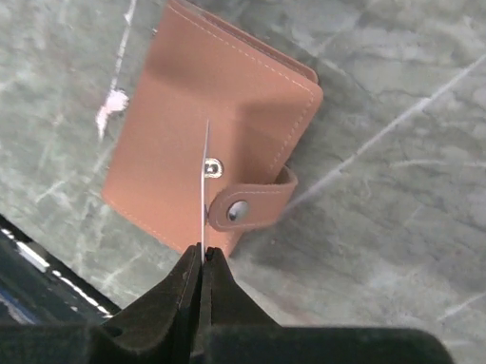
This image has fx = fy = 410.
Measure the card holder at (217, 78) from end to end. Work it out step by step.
Actual size ≈ 10.5 cm
Endpoints: (175, 249), (251, 37)
Size in the image = √((251 - 175)² + (249 - 37)²) = 225 px
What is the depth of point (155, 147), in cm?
19.4
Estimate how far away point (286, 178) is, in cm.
17.6
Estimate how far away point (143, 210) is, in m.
0.208
